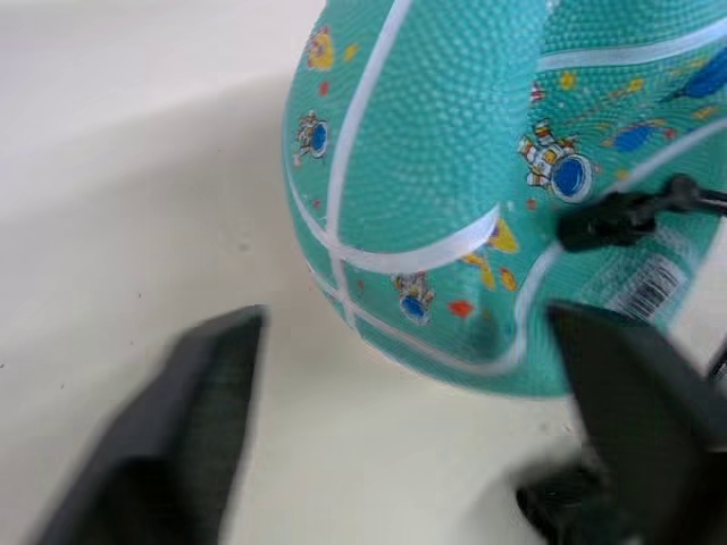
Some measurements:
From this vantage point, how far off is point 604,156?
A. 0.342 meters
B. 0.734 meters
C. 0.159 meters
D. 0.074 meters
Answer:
C. 0.159 meters
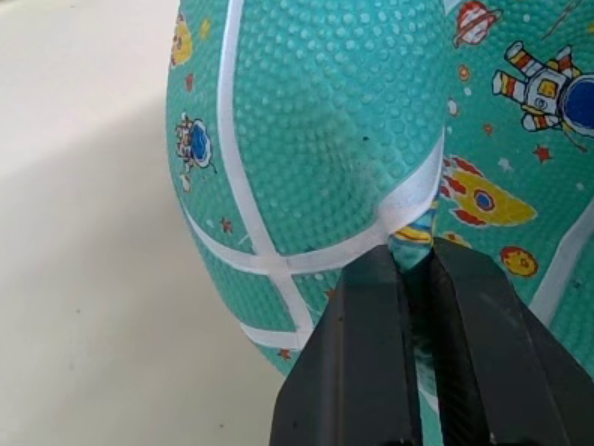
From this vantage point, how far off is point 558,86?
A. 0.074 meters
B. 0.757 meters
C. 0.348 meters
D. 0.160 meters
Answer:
D. 0.160 meters
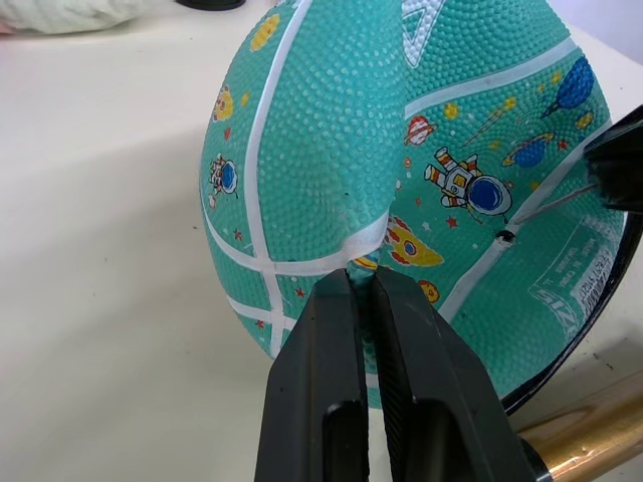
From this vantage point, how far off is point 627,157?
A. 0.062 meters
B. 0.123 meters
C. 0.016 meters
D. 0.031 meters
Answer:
B. 0.123 meters
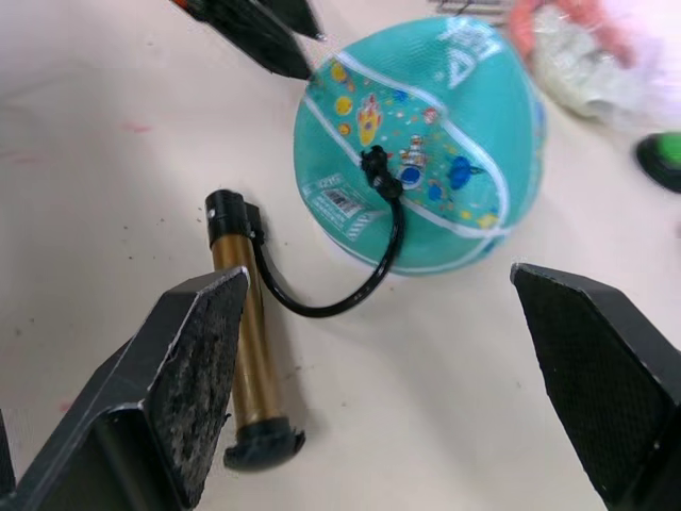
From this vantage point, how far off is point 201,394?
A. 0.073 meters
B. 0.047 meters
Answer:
A. 0.073 meters
